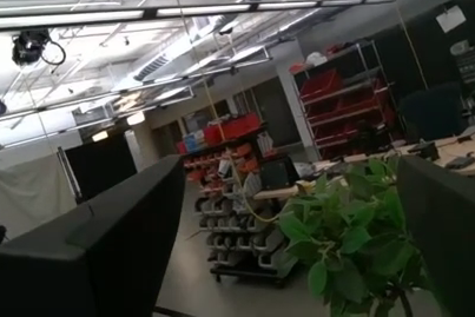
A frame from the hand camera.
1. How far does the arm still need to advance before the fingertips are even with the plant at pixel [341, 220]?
Roughly 22.4 cm ahead of the tips.
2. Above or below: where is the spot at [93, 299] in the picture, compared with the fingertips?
In the picture, the spot at [93, 299] is below the fingertips.
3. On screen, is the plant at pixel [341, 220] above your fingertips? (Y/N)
N.
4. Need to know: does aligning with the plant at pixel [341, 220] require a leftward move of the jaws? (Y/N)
N
